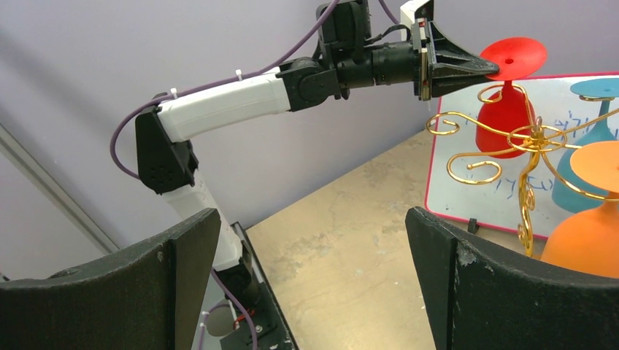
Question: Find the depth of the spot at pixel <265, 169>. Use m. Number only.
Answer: 0.910

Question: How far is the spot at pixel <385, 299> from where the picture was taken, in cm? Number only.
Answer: 61.3

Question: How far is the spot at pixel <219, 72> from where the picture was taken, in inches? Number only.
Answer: 29.5

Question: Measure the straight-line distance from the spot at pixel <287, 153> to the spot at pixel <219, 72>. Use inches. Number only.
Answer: 11.3

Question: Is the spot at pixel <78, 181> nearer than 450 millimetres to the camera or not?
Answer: no

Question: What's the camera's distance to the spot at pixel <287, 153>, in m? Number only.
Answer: 0.918

